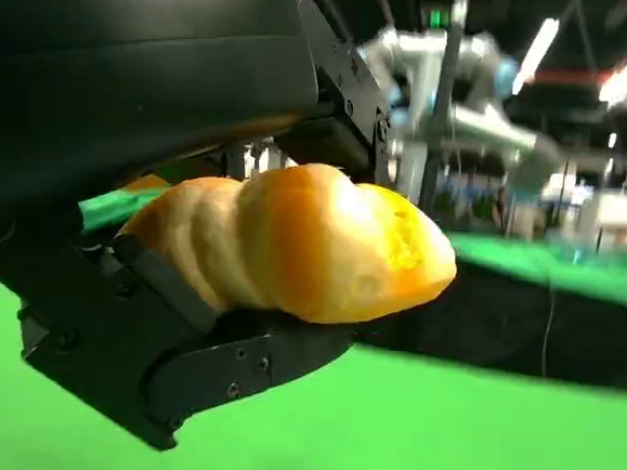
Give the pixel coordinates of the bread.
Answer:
(300, 242)

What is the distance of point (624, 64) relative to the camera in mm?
4308

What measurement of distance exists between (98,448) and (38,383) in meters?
0.088

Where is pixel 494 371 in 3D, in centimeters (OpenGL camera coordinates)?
(28.1, -21.4, -65.4)

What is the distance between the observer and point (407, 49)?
1.317 m

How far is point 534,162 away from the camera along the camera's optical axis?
4.184ft

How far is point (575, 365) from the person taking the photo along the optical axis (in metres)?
0.648

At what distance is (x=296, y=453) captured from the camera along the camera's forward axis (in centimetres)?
23.3

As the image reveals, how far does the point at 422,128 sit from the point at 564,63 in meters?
4.183

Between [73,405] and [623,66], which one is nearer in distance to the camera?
[73,405]

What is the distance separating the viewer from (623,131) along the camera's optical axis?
4584 millimetres

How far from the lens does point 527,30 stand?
4.029m

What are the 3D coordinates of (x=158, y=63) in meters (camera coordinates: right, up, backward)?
(-0.023, 0.026, -0.064)

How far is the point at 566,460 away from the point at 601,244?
0.953 m

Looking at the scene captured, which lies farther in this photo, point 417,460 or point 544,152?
point 544,152

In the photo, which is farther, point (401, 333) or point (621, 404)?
point (401, 333)

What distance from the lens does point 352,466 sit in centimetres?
22.7

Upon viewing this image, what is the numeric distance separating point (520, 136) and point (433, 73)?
32.7cm
